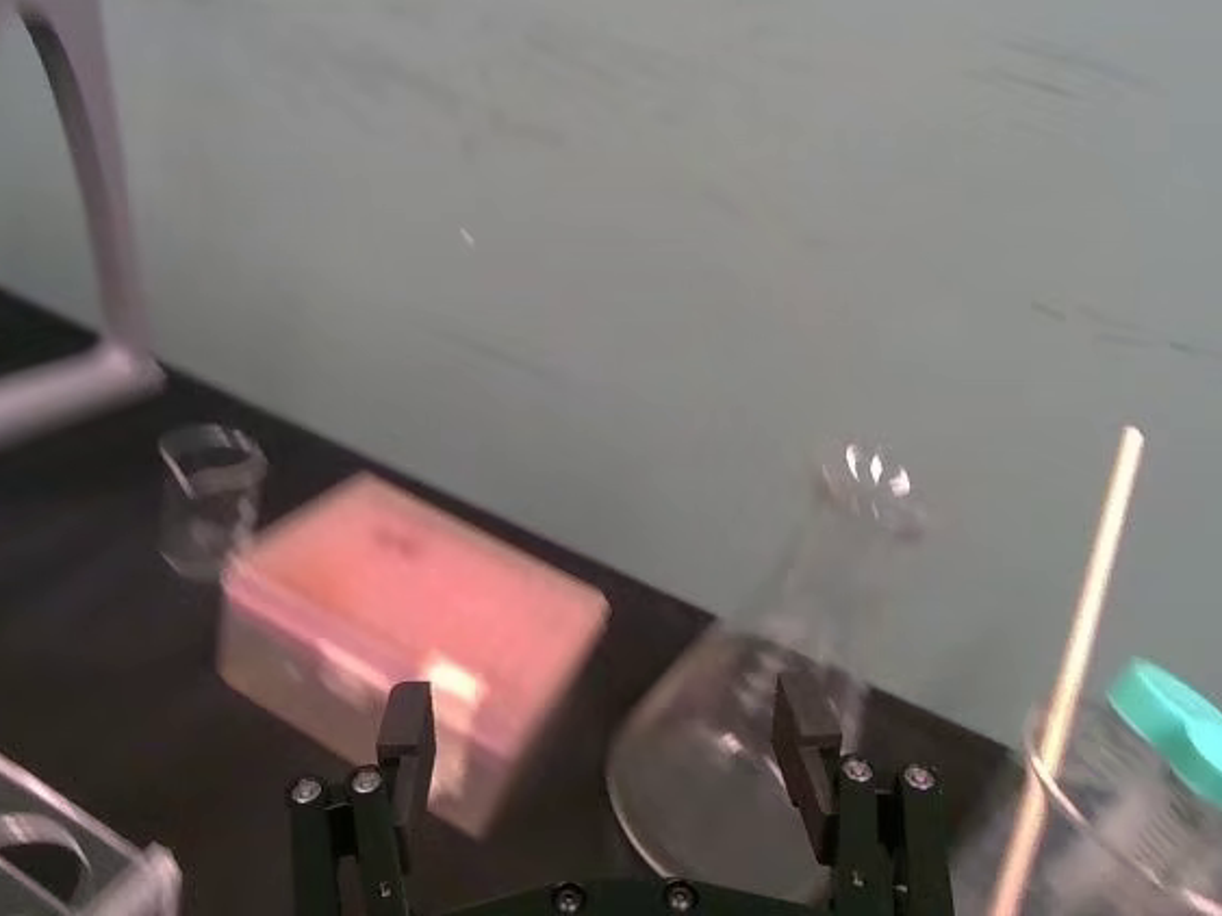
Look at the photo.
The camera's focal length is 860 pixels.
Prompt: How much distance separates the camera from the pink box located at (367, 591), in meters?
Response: 0.303 meters.

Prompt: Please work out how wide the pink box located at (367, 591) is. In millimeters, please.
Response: 117 millimeters.

